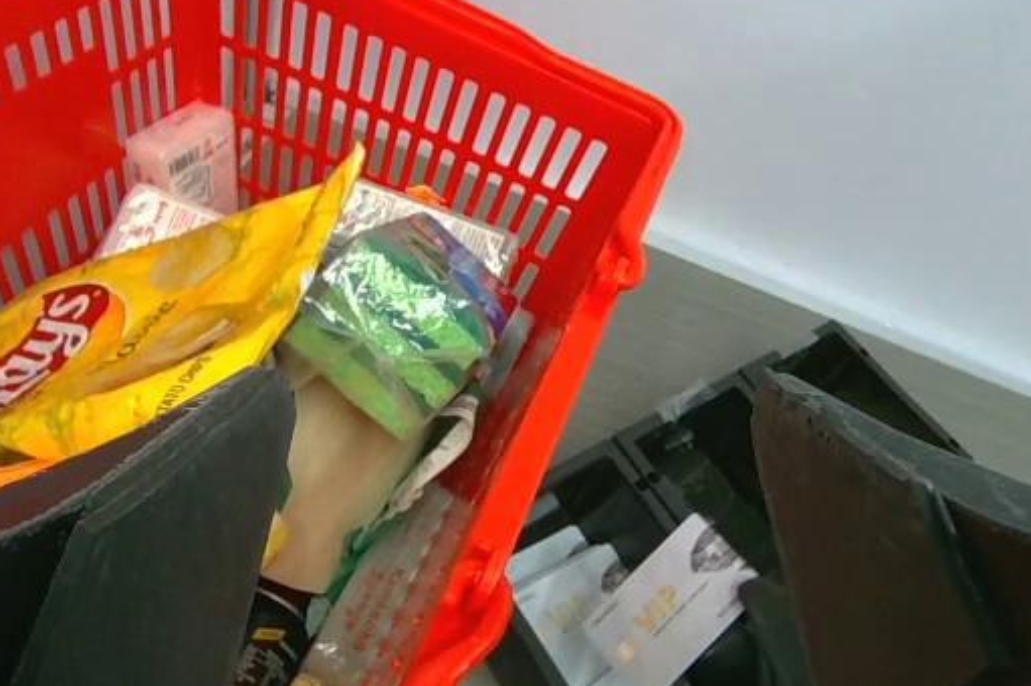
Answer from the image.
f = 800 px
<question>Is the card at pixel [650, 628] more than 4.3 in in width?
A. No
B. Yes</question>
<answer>A</answer>
